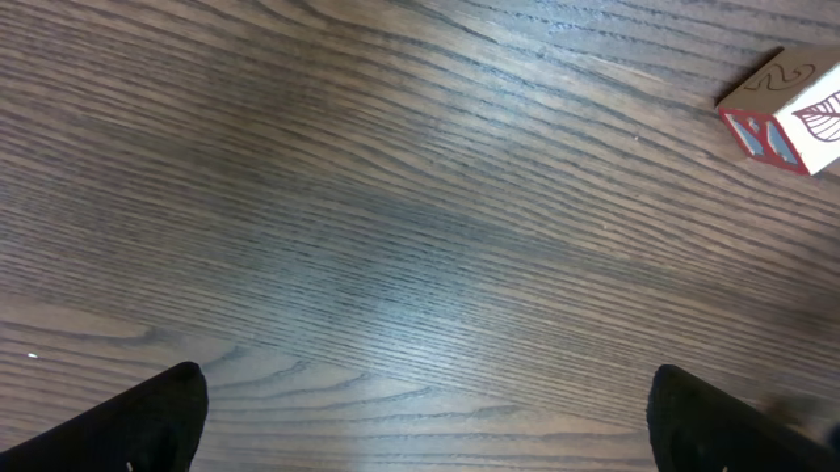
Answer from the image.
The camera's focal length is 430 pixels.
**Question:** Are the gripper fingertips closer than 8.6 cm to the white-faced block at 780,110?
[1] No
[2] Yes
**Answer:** 1

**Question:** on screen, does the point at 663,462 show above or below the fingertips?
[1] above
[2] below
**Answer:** 2

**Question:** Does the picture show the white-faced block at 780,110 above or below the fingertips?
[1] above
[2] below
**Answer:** 1

